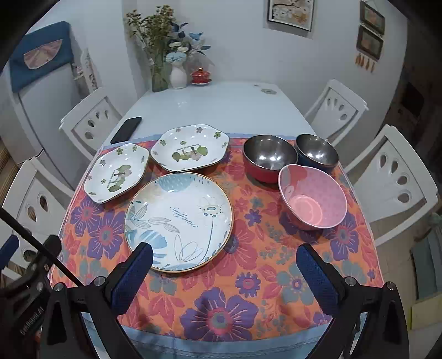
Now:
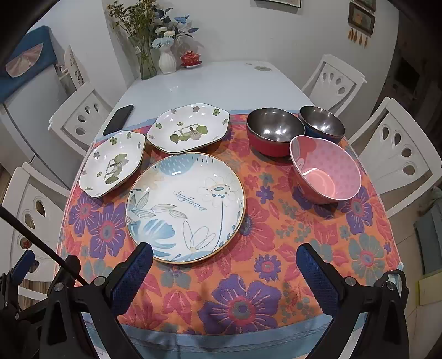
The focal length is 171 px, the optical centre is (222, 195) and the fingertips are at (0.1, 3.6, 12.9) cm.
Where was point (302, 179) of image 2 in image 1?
[287, 207]
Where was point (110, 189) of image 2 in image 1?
[112, 197]
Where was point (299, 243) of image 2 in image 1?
[281, 265]
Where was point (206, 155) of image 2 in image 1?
[202, 176]
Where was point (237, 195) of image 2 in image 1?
[226, 217]
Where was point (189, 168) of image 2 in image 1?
[186, 186]
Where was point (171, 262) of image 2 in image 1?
[161, 270]
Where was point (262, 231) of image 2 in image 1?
[246, 250]
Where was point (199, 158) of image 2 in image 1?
[195, 179]
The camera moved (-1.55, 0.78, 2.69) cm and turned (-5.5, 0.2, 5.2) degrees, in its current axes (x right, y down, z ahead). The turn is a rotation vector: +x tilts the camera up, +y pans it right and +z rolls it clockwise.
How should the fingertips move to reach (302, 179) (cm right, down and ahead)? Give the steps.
In image 1: (287, 207)
Lens distortion: too large to triangulate
Estimated depth ≈ 23.1 cm
Right of the camera ≈ 11.7 cm
Down from the camera ≈ -2.4 cm
Offset = (right, down, depth) - fingertips = (11.7, -2.4, 23.1) - (0.1, 3.6, 12.9) = (11.6, -6.0, 10.2) cm
Between the fingers? no
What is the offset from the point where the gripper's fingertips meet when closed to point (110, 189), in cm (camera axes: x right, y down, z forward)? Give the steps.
In image 1: (112, 197)
Lens distortion: too large to triangulate
Estimated depth ≈ 27.3 cm
Right of the camera ≈ -21.3 cm
Down from the camera ≈ -1.1 cm
Offset = (right, down, depth) - fingertips = (-21.3, -1.1, 27.3) - (0.1, 3.6, 12.9) = (-21.4, -4.7, 14.4) cm
Between the fingers? no
